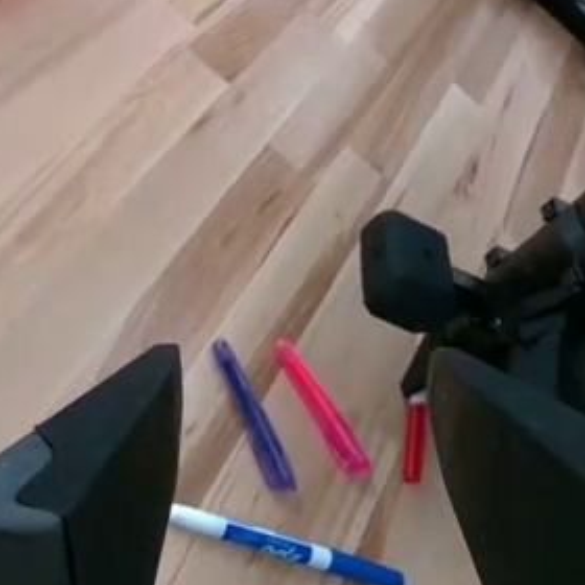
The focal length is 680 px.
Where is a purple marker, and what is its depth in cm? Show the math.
Pixel: (253, 414)
Edges: (222, 338), (284, 491)
Span in the image = √((284 - 222)² + (491 - 338)²) = 165 px
Actual span ≈ 8.8 cm
Depth = focal length · actual span / span in the image = 680 · 8.8 / 165 = 36.3 cm
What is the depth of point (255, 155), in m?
0.444
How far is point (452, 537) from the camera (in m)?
0.397
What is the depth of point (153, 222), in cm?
39.1
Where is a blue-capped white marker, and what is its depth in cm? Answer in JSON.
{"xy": [285, 550], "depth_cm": 34.1}
